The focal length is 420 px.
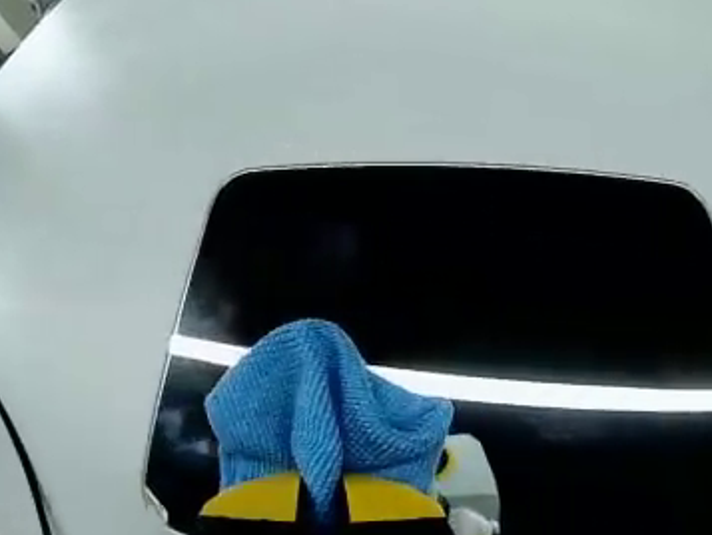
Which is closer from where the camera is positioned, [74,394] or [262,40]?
[74,394]

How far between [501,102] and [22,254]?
12.05 inches

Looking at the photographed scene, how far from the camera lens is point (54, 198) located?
0.233m

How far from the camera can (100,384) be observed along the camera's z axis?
0.163m

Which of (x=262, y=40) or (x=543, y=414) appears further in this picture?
(x=262, y=40)

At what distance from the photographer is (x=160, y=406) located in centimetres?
14.9

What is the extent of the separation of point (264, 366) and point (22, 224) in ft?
0.807

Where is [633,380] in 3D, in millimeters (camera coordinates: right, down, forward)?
(101, 38, 123)

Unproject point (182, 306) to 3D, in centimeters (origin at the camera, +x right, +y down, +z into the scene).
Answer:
(-7.4, 1.6, 16.9)

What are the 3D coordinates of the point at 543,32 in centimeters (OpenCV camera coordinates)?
(12.5, -15.0, 22.1)

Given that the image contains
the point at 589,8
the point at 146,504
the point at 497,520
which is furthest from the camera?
the point at 589,8

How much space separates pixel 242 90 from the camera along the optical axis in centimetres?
23.7

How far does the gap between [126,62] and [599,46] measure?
37.0 centimetres

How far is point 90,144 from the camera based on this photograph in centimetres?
25.1

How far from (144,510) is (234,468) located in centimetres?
6.5

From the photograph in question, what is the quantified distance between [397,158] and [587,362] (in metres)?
0.118

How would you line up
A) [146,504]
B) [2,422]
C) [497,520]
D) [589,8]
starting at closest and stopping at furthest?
[497,520] < [146,504] < [2,422] < [589,8]

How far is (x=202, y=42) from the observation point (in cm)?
28.1

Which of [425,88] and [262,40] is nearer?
[425,88]

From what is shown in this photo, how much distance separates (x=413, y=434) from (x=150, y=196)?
0.608 ft

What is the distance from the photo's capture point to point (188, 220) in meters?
0.196

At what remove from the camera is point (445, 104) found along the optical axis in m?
0.201

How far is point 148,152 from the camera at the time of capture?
0.229 metres
